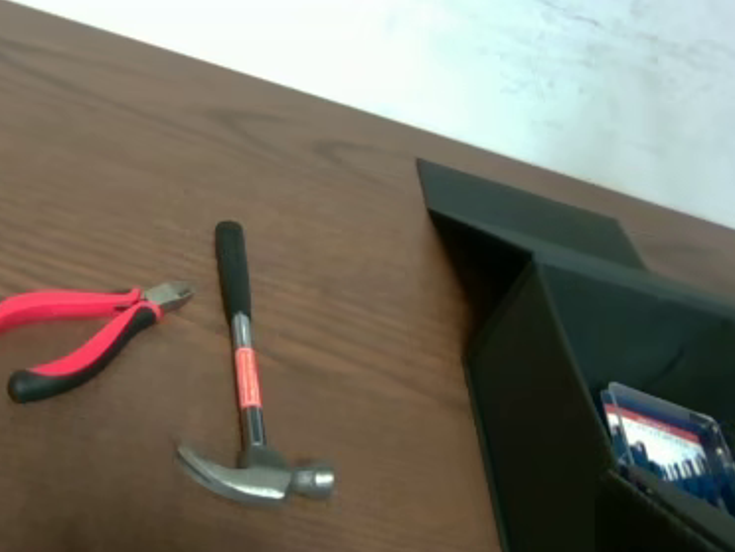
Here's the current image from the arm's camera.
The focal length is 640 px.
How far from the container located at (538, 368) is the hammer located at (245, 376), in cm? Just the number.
13.6
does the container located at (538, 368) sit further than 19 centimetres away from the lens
yes
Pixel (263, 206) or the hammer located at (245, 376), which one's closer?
hammer located at (245, 376)
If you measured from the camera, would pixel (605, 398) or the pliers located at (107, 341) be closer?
pliers located at (107, 341)
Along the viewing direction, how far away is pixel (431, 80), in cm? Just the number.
59.4
